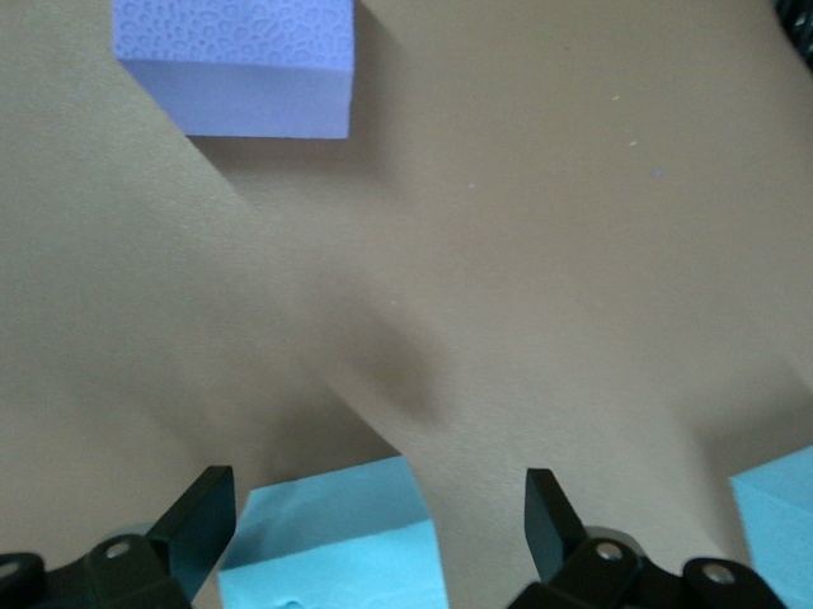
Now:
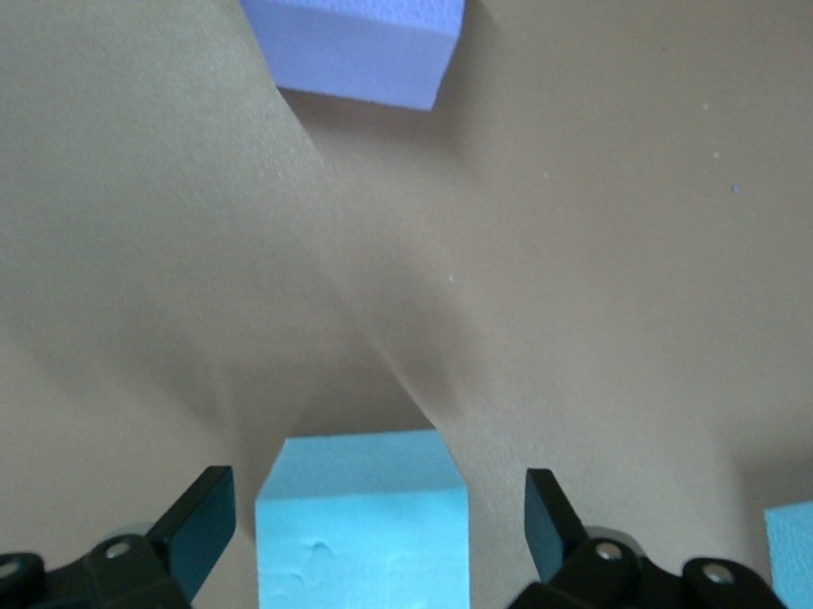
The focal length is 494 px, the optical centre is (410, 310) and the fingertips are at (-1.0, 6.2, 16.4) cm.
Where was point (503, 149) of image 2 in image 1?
[425, 166]
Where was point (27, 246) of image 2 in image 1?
out of view
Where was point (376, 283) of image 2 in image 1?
[318, 319]
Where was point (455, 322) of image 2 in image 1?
[404, 345]
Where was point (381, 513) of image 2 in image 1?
[351, 559]
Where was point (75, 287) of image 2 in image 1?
out of view
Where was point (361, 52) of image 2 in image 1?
[260, 95]
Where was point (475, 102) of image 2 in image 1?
[391, 123]
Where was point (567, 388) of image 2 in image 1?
[525, 392]
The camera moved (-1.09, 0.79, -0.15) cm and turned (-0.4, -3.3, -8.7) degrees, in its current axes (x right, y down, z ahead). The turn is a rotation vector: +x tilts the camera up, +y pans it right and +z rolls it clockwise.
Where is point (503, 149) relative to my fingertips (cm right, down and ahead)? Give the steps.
Match in image 1: (425, 166)
Lens distortion: small
Without the rotation = (425, 166) rotated by (0.4, 3.3, 8.7) degrees = (476, 168)
Parallax in x = 476 − 503 = -27 px
Pixels from centre = 476 − 410 = 66 px
Depth = (focal length × move right − pixels from centre × move ahead) / parallax = (494 × (-1.09) − 66 × (-0.15)) / (-27) = (-538.46 − (-9.9)) / (-27) = -528.56 / (-27) = 19.6 cm
Right of the camera = (x − centre x) × depth / focal length = (503 − 410) × 19.6 / 494 = 3.7 cm
Down from the camera = (y − centre y) × depth / focal length = (149 − 310) × 19.6 / 494 = -6.4 cm
Offset = (right, down, depth) − fingertips = (3.7, -6.4, 19.6) − (-1.0, 6.2, 16.4) = (4.7, -12.6, 3.2) cm
If I closed now, would that point be between the fingertips? no
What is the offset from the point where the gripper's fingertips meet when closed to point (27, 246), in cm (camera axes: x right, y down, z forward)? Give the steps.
Match in image 1: out of view, so can't triangulate
Depth by eye ≈ 18.1 cm
Right of the camera ≈ -14.2 cm
Down from the camera ≈ -2.4 cm
Offset = (right, down, depth) − fingertips = (-14.2, -2.4, 18.1) − (-1.0, 6.2, 16.4) = (-13.2, -8.6, 1.7) cm
If I closed now, would that point be between the fingertips? no
